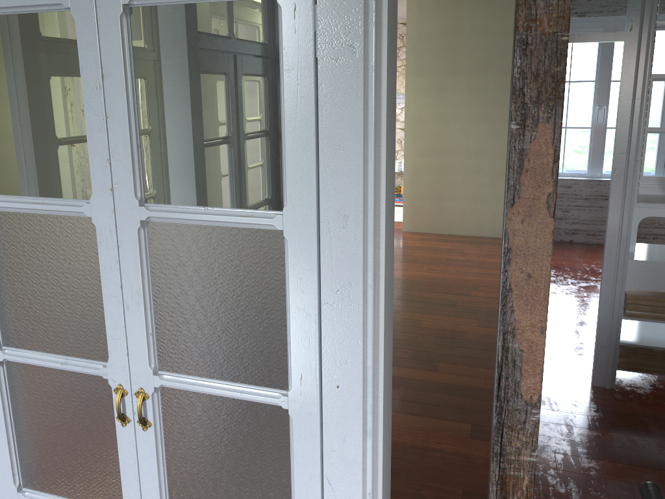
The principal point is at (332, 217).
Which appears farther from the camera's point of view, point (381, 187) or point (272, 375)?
point (272, 375)

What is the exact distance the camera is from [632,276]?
3511 mm

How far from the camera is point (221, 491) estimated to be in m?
1.47

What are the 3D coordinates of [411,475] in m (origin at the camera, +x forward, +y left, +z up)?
(2.86, -0.39, -1.29)

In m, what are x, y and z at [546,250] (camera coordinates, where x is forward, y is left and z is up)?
(0.82, -0.31, -0.05)

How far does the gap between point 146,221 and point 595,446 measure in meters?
2.80

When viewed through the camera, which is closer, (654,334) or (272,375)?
(272,375)

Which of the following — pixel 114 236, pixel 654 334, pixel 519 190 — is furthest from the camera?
pixel 654 334

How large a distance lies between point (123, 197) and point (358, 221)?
1.90ft

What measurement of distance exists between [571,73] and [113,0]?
6690 mm

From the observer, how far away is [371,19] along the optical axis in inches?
43.3

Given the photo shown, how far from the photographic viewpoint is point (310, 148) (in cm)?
119

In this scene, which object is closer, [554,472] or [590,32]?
[554,472]

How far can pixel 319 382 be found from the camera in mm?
1306

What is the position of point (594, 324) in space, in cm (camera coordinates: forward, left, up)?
(467, -213, -87)

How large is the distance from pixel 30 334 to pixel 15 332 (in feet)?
0.16

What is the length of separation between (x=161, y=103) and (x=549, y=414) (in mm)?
3026

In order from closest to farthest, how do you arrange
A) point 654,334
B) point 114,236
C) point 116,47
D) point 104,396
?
point 116,47, point 114,236, point 104,396, point 654,334

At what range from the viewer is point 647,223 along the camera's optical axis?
6864 millimetres

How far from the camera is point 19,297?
60.9 inches

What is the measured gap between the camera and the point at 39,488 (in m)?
1.68

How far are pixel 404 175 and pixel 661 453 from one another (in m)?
5.02

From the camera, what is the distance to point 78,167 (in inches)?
55.0
